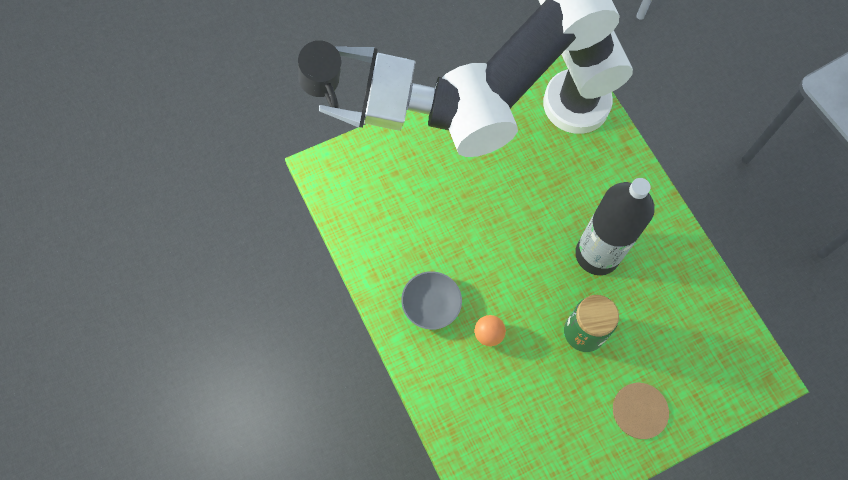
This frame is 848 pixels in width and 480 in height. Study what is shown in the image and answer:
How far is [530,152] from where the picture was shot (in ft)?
5.693

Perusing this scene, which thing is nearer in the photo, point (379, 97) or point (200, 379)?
point (379, 97)

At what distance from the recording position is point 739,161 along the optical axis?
2801 millimetres

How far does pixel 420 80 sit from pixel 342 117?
5.104ft

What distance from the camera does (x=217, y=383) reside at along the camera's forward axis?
248.5 centimetres

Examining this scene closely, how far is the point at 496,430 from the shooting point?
1.532 m

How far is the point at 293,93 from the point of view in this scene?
9.314 ft

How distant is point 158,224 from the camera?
265.6 centimetres

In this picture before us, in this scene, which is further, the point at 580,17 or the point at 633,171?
the point at 633,171

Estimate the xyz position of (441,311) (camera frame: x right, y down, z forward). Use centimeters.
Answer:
(3.3, 13.3, 160.5)

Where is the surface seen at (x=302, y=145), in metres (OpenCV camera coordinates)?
(-0.391, -0.304, 2.771)

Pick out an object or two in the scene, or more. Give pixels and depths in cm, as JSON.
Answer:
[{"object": "jar", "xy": [591, 323], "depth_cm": 148.5}, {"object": "bowl", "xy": [431, 300], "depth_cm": 161.2}]

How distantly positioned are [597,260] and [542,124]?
336mm

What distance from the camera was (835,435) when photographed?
2489mm

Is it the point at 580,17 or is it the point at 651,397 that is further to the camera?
the point at 651,397

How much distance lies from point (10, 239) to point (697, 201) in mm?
2140

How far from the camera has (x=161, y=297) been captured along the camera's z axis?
2.572 metres

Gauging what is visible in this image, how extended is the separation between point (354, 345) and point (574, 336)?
111.4 cm
